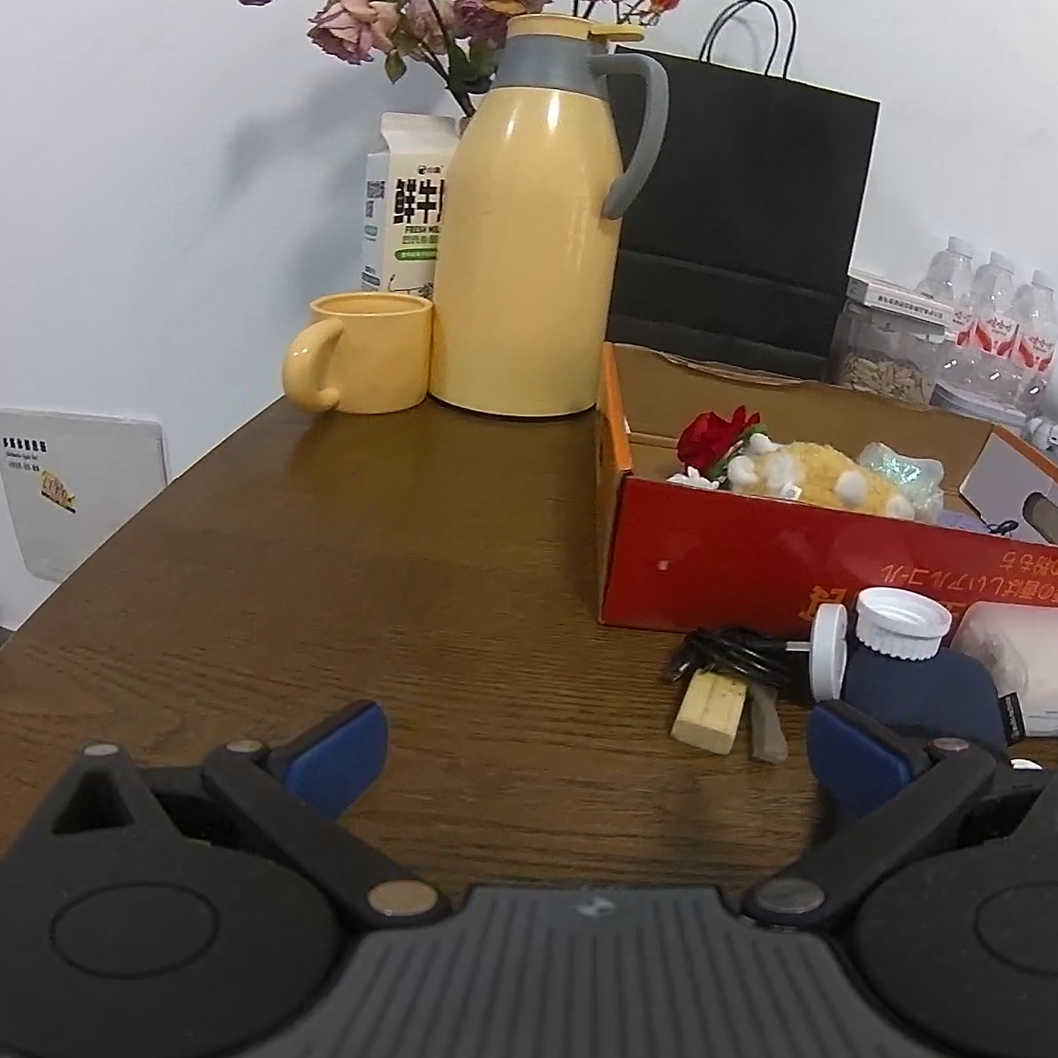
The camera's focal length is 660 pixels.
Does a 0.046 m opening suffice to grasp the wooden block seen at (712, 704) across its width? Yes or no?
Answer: yes
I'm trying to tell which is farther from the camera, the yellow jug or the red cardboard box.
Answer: The yellow jug, by depth.
